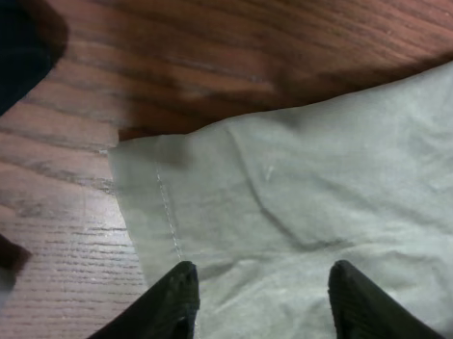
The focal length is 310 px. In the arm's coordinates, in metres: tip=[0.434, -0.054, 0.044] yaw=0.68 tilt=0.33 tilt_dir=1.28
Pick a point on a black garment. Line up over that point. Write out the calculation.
Black garment: pixel (2, 56)
Going straight down, the gripper lands at: (232, 209)
Gap right in the image ≈ -0.074 m
Gap up in the image ≈ 0.064 m
Image right, in the arm's axes = (cos(yaw), sin(yaw)) = (cos(0.68), sin(0.68)) = (0.778, 0.629)
Image up, in the arm's axes = (-sin(yaw), cos(yaw)) = (-0.629, 0.778)
Move = gap right × image right + gap up × image up = -0.074 × (0.778, 0.629) + 0.064 × (-0.629, 0.778) = (-0.098, 0.003) m
New position = tip + move = (0.434, -0.054) + (-0.098, 0.003) = (0.336, -0.051) m
Distance to move = √((-0.098)² + 0.003²) = 0.098 m
Already lined up (within 0.02 m)? 0.098 ≥ 0.02, so no
